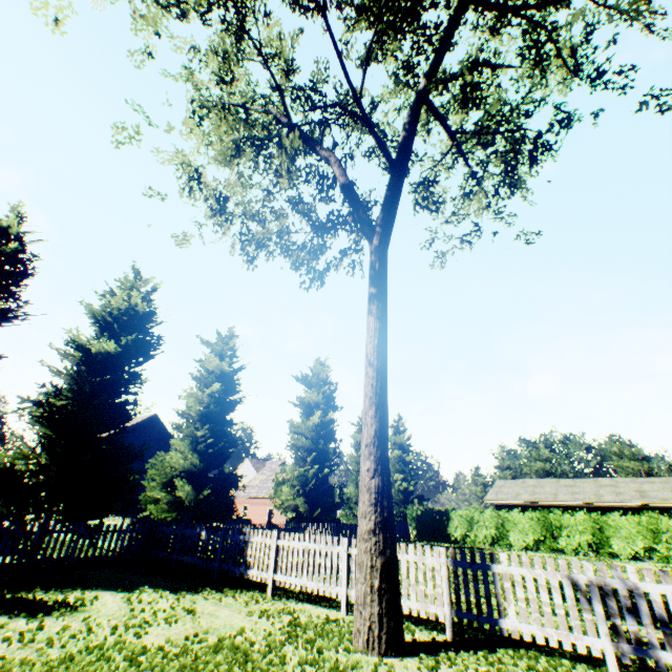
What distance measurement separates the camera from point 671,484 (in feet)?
88.8

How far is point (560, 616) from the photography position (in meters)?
5.55

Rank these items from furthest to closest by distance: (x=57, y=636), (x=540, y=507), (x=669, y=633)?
(x=540, y=507), (x=57, y=636), (x=669, y=633)

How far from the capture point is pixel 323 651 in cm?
516

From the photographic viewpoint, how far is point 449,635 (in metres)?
6.26

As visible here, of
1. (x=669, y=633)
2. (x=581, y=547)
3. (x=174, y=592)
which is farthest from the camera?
(x=581, y=547)

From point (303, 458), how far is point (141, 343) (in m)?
15.2

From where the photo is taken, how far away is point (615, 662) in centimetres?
495

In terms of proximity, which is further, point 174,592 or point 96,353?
point 96,353

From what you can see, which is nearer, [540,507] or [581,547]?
[581,547]

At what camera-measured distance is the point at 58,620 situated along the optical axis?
6145mm

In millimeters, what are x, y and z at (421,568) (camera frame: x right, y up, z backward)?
(1801, -4894, -7070)

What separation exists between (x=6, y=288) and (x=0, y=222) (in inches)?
104

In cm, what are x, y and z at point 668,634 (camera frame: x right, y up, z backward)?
(476, -428, -482)

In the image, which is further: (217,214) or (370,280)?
(217,214)

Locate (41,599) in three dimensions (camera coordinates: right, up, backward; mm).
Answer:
(-6406, -5721, -7309)

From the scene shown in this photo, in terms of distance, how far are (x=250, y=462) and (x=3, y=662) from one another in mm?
69349

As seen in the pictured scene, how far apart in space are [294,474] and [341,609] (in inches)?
647

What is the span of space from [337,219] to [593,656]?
11.8 metres

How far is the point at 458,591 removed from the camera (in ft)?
21.4

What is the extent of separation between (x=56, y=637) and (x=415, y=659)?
577 centimetres

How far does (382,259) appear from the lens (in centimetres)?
879

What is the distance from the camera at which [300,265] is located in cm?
1127
